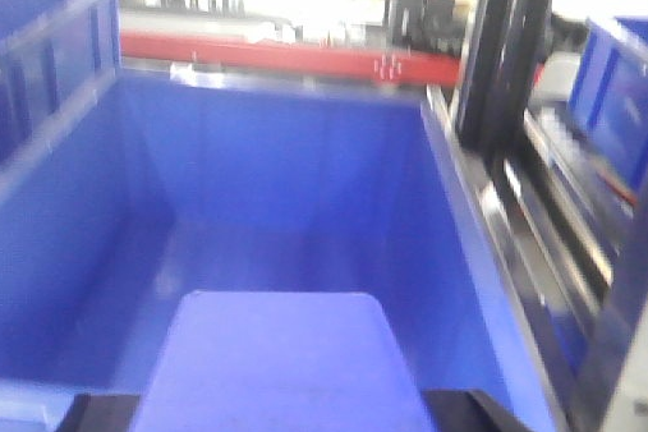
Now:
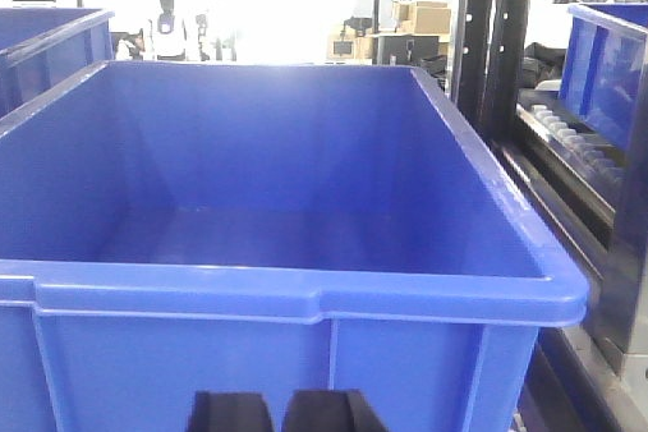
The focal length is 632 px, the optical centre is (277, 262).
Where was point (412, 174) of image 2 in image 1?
[411, 221]
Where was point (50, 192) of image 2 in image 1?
[55, 231]
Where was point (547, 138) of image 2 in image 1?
[549, 163]
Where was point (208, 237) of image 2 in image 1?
[207, 258]
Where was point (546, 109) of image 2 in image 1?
[553, 113]
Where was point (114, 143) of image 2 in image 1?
[119, 158]
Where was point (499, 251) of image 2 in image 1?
[483, 377]
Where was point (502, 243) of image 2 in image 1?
[488, 372]
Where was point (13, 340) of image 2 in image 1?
out of view
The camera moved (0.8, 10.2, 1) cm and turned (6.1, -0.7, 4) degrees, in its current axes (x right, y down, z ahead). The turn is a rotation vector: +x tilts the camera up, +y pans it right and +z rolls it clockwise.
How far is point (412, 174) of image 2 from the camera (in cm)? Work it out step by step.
Match in image 1: (411, 221)
Lens distortion: small
Corrected for the turn = (411, 221) rotated by (-6.1, 0.7, -4) degrees = (418, 279)
Shift in y = 279 - 174 = 105 px
Pixels from centre = 279 - 262 = 17 px
Depth = (focal length * move down - pixels from centre * move ahead) / shift = (632 * 10.2 - 17 * 1) / 105 = (6446.4 - 17) / 105 = 6429.4 / 105 = 61.2 cm
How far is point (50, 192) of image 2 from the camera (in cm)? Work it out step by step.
Match in image 1: (55, 231)
Lens distortion: small
Corrected for the turn = (55, 231) rotated by (-6.1, 0.7, -4) degrees = (64, 314)
Shift in y = 314 - 192 = 122 px
Pixels from centre = 314 - 262 = 52 px
Depth = (focal length * move down - pixels from centre * move ahead) / shift = (632 * 10.2 - 52 * 1) / 122 = (6446.4 - 52) / 122 = 6394.4 / 122 = 52.4 cm
